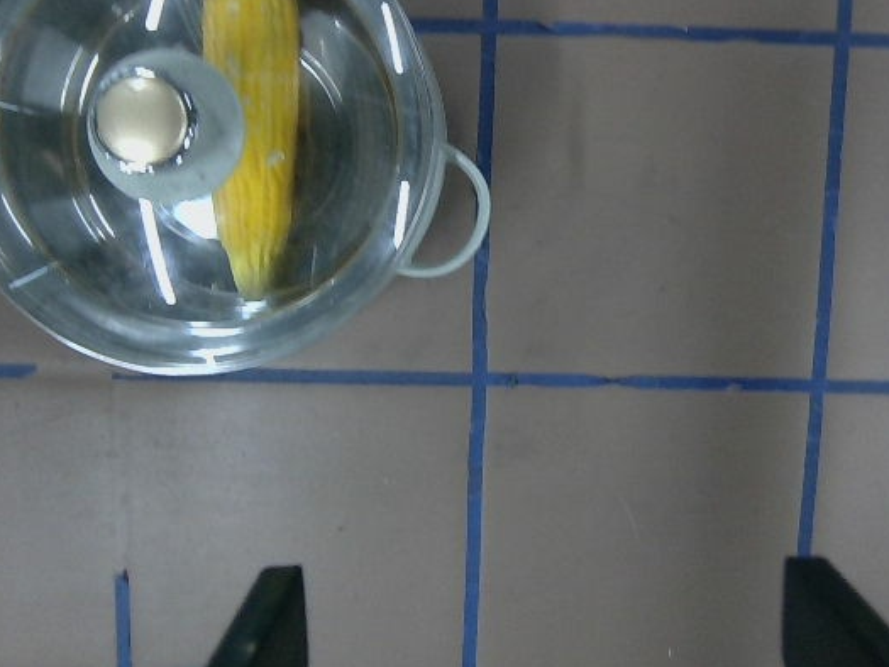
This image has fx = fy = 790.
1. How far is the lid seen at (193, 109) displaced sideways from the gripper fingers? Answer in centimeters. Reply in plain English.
The left/right displacement of the lid seen at (193, 109) relative to the tool tip is 13.4 cm to the left.
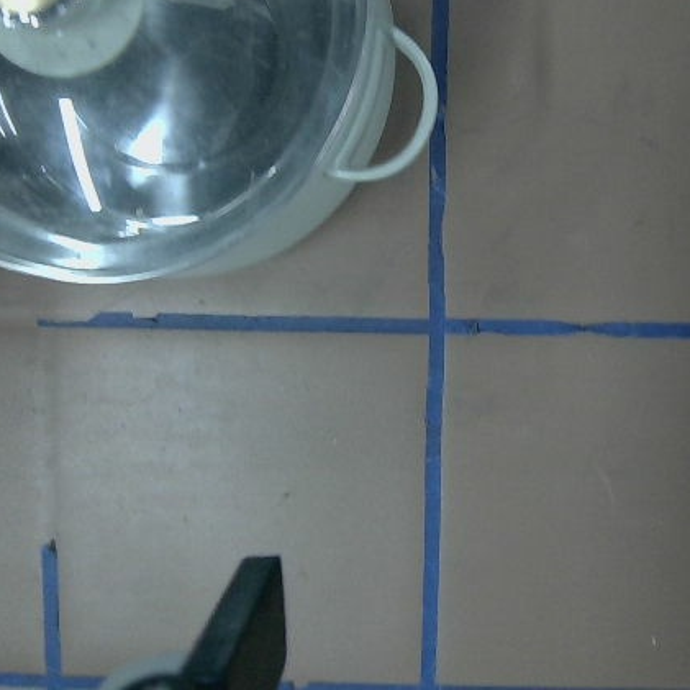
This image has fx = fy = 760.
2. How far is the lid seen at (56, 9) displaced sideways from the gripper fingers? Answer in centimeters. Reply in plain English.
The left/right displacement of the lid seen at (56, 9) relative to the tool tip is 15.2 cm to the left.
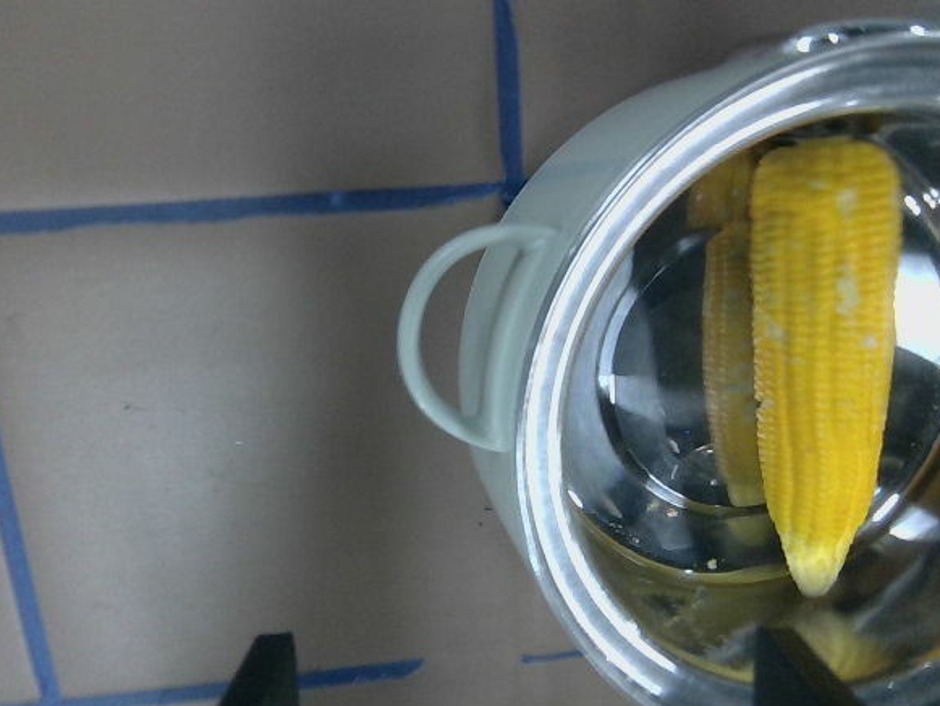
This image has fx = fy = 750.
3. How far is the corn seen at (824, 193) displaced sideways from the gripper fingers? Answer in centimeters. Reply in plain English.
The left/right displacement of the corn seen at (824, 193) relative to the tool tip is 11.2 cm to the right.
